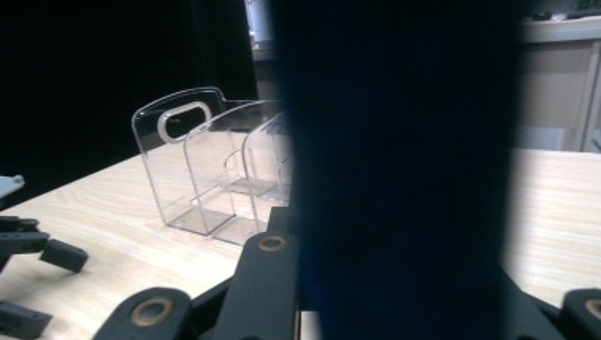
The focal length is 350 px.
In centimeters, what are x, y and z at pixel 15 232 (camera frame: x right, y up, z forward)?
(-28.0, -6.2, 34.6)

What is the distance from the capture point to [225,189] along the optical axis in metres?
0.414

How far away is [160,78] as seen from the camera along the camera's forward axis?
1601 mm

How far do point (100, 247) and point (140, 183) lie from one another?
18.5cm

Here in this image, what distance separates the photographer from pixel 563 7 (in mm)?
1521

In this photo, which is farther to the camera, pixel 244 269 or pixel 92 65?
pixel 92 65

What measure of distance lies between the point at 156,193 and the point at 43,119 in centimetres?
111.0

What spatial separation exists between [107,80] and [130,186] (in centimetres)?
104.6

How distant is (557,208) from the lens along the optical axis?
0.362 m

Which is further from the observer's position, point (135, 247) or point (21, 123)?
point (21, 123)

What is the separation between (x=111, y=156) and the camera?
4.783 feet

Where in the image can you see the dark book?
(395, 132)

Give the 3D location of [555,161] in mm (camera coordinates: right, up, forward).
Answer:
(355, 12, 465)

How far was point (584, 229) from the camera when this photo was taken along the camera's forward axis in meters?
0.325

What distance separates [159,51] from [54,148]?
2.001ft

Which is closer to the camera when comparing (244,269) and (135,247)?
(244,269)

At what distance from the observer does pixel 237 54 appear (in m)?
1.644

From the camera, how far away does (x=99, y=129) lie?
1.402m
